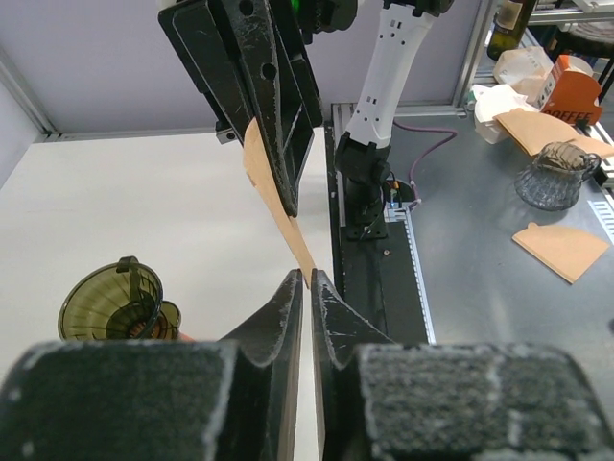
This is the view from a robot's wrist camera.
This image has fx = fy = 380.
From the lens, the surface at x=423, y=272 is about 62.1 cm away.
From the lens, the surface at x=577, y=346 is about 53.5 cm away.
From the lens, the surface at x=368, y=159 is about 59.1 cm away.
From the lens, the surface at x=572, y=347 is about 53.5 cm away.
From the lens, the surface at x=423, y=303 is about 58.5 cm away.
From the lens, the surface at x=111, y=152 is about 85.3 cm away.
